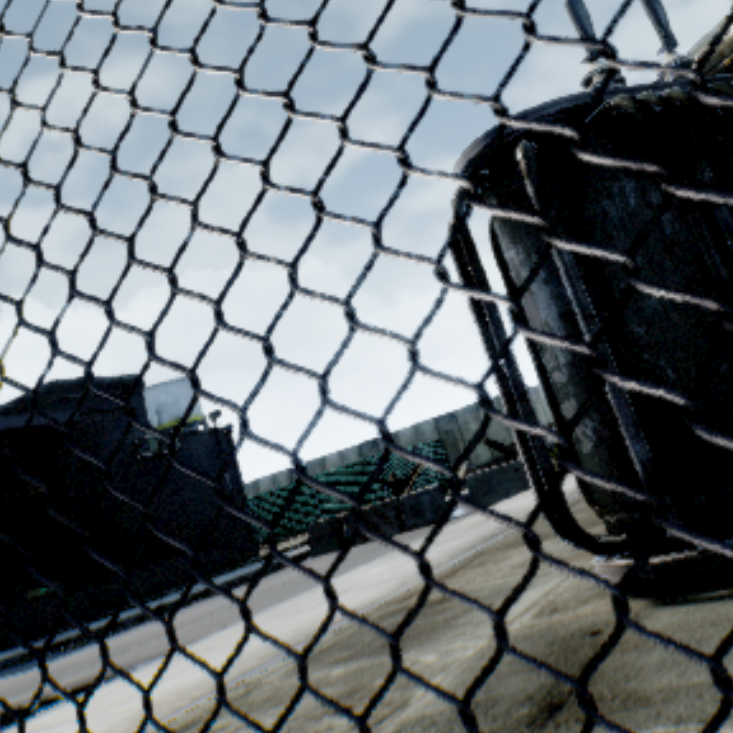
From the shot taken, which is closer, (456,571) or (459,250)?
(459,250)

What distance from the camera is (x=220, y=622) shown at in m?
14.0

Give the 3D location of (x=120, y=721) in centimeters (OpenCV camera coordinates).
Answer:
(-179, 247, 662)

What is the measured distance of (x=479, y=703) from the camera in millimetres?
4069

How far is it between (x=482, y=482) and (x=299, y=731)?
1640cm

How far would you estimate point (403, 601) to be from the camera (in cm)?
808

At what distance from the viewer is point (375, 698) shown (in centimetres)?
82

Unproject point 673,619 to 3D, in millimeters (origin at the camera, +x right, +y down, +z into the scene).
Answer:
(1515, 1183, 4399)

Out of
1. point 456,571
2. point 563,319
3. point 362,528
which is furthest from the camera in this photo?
point 456,571

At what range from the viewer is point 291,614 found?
991cm

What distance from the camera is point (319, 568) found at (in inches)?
739

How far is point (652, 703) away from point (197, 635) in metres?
10.8

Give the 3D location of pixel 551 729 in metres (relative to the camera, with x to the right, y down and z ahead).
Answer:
(0.69, 1.30, 3.43)

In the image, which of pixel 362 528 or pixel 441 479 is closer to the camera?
pixel 362 528

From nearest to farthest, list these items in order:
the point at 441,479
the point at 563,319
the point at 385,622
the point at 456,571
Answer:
the point at 563,319 → the point at 385,622 → the point at 456,571 → the point at 441,479

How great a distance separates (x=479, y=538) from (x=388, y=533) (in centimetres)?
1072

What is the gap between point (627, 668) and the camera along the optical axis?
3866 mm

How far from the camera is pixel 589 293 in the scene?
511 cm

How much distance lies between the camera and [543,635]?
4.98 metres

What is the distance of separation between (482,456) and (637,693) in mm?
38748

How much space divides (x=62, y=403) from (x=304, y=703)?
23884mm

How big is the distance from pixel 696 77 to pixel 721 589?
180 inches
